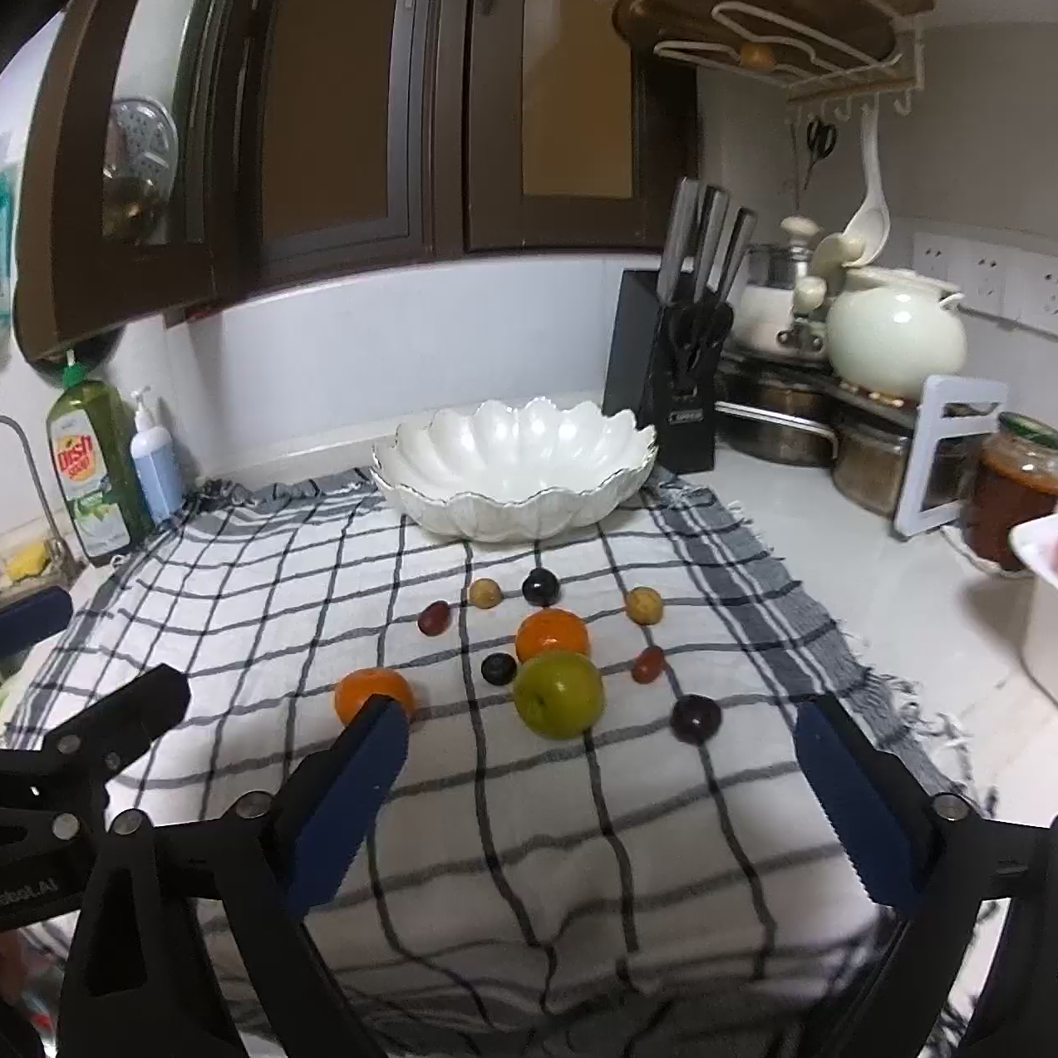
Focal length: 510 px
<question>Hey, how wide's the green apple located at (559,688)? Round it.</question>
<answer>About 5 cm across.</answer>
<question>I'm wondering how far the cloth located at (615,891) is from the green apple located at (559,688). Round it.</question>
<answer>They're about 11 cm apart.</answer>
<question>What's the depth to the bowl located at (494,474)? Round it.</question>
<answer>Somewhere near 57 cm.</answer>
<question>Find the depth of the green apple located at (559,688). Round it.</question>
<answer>Depth: 25 cm.</answer>
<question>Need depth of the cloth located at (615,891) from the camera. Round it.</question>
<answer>Its depth is about 19 cm.</answer>
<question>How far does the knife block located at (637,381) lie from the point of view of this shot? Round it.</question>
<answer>55 cm.</answer>
